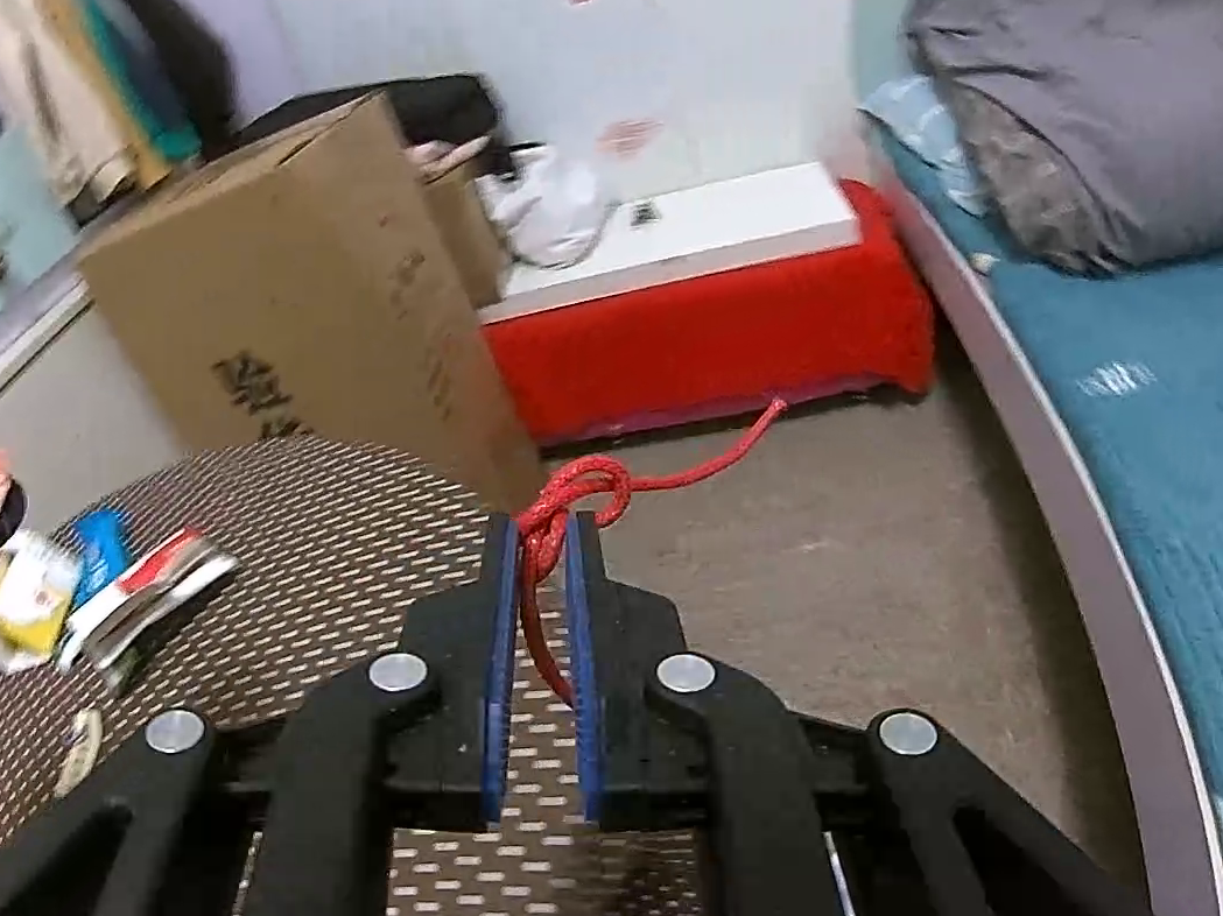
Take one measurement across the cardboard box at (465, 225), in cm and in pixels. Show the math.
Actual size ≈ 25.2 cm
Endpoints: (446, 173), (494, 303)
Size in pixels = √((494 − 446)² + (303 − 173)²) = 139 px
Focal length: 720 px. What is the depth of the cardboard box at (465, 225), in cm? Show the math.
Depth = focal length × actual size ÷ size in pixels = 720 × 25.2 ÷ 139 = 130.5 cm
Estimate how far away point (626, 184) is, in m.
1.482
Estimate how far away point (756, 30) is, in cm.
125.3
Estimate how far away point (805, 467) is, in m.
1.238
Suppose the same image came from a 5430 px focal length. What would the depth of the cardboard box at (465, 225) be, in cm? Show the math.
Depth = focal length × actual size ÷ size in pixels = 5430 × 25.2 ÷ 139 = 984.4 cm
